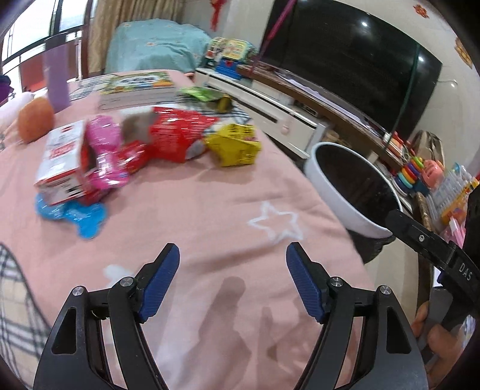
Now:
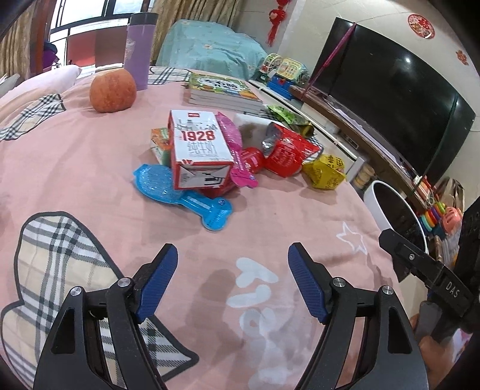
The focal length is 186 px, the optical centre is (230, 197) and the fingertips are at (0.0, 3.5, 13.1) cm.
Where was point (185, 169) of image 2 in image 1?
[44, 187]
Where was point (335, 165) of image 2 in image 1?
[240, 134]
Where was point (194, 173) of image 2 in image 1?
[54, 188]
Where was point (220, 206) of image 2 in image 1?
[94, 213]
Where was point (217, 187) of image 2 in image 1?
[82, 195]
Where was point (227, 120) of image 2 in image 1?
[107, 120]
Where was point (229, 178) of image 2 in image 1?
[91, 183]
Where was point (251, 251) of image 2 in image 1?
[120, 257]
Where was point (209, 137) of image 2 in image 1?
[70, 148]
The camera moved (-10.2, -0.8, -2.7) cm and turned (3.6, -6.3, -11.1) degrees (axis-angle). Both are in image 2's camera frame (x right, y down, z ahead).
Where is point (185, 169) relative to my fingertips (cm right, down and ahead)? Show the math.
Same point in image 1: (44, 187)
Lens distortion: too large to triangulate
Depth ~ 13.6 cm
Right of the camera ~ -3.5 cm
Down from the camera ~ -2.1 cm
Offset = (right, down, depth) - fingertips = (-3.5, -2.1, 13.6) - (0.0, 3.5, 13.1) = (-3.5, -5.6, 0.5) cm
Would the fingertips close on that exact spot? no
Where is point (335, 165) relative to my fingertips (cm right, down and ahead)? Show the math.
Same point in image 1: (240, 134)
Lens distortion: too large to triangulate
Depth ~ 23.3 cm
Right of the camera ~ 15.0 cm
Down from the camera ~ -4.6 cm
Offset = (right, down, depth) - fingertips = (15.0, -4.6, 23.3) - (0.0, 3.5, 13.1) = (15.0, -8.1, 10.2) cm
Would the fingertips close on that exact spot? no
